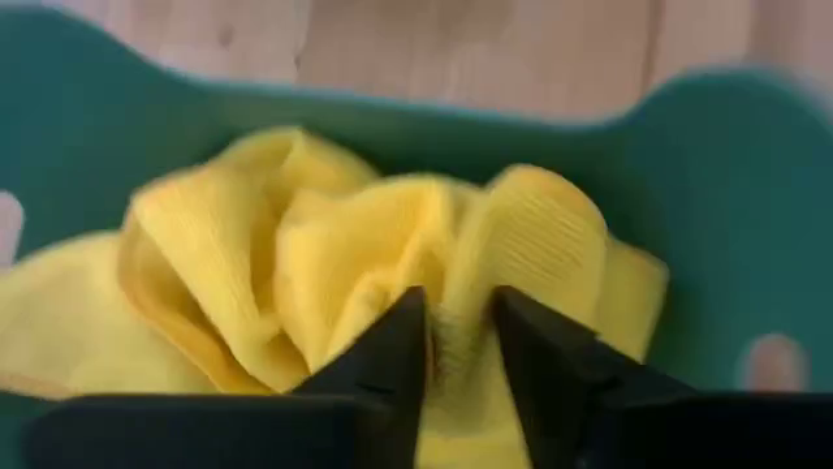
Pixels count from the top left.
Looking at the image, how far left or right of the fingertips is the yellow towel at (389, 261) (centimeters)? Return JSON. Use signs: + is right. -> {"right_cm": -2}
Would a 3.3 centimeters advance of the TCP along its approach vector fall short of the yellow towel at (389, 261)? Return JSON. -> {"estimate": false}
